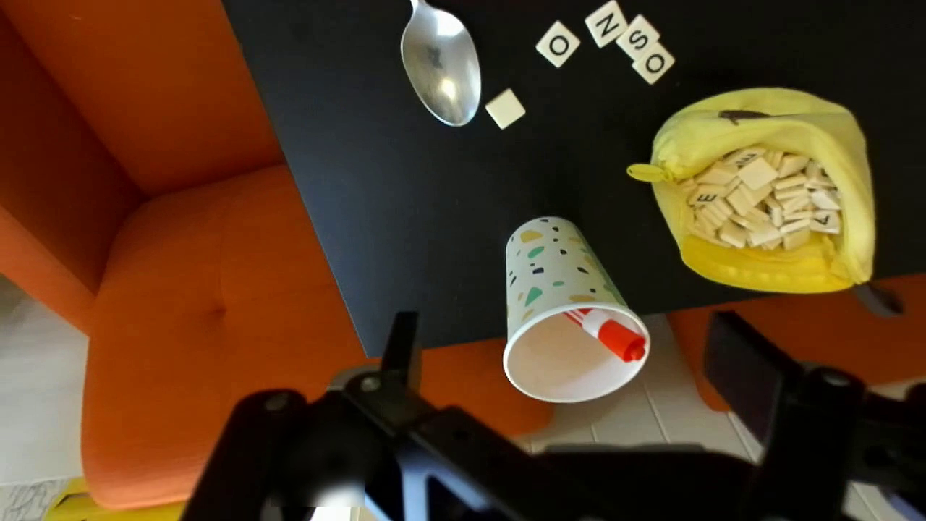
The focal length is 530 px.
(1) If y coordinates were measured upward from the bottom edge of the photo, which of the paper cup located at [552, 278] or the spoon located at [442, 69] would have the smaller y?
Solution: The paper cup
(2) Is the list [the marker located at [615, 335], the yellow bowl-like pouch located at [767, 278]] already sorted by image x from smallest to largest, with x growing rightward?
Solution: Yes
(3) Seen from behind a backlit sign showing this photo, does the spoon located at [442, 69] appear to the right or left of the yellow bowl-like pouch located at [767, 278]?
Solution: Right
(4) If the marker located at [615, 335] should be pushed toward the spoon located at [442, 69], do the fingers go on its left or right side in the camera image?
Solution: Right
